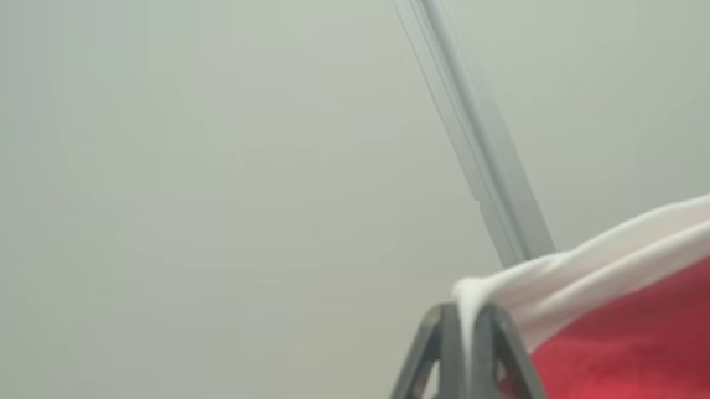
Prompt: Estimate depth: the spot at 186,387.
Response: 63.4 centimetres

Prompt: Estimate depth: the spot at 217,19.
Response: 70.2 centimetres

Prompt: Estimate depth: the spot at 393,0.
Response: 72.9 centimetres

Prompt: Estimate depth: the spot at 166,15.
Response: 69.6 centimetres

